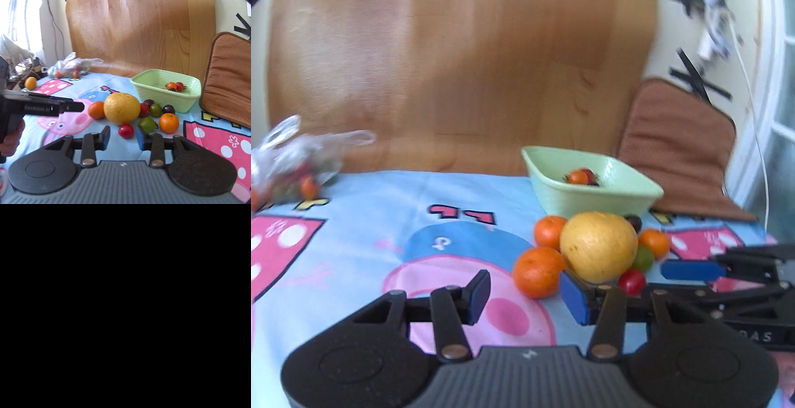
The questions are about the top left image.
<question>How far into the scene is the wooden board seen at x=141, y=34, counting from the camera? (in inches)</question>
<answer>Around 14.9 in</answer>
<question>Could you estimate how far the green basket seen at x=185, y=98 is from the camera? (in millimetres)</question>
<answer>Around 209 mm</answer>
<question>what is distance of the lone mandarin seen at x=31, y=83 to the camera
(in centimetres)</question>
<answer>Around 41.6 cm</answer>
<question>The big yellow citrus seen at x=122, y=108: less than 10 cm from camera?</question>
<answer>Nope</answer>
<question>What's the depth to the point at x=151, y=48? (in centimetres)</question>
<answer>Around 39.2 cm</answer>
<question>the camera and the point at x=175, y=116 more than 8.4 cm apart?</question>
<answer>Yep</answer>
